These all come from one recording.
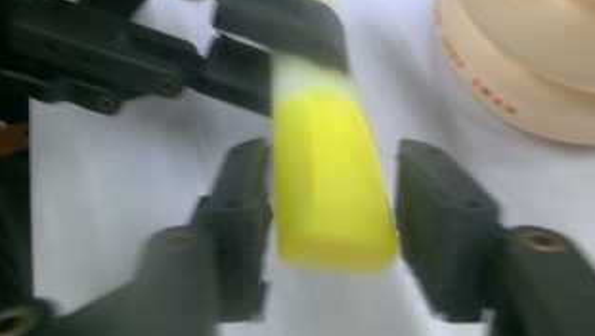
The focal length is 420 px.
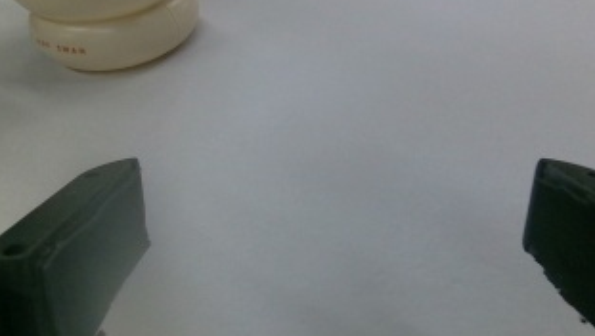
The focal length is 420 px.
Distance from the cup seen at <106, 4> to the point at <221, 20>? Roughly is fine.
9 cm
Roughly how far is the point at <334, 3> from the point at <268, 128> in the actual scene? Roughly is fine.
14 cm
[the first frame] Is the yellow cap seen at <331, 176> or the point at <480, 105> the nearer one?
The yellow cap seen at <331, 176>
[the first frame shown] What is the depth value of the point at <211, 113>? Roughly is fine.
18 cm
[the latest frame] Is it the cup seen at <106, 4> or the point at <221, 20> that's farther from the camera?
The point at <221, 20>
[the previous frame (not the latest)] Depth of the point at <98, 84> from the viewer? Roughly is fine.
12 cm
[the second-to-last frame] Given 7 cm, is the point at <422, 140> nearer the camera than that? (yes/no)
No
